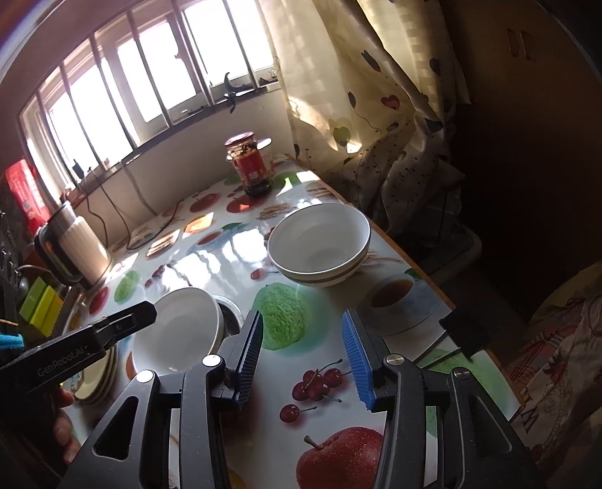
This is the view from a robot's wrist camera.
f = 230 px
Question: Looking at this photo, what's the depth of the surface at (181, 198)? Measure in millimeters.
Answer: approx. 661 millimeters

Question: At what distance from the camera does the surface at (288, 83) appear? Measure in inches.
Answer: approx. 18.7 inches

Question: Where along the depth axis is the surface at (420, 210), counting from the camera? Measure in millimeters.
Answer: approx. 568 millimeters

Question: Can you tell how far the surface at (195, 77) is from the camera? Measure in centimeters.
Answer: approx. 52.5 centimeters

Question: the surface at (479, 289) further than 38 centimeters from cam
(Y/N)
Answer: Y

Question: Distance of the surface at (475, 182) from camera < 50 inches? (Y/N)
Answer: Y

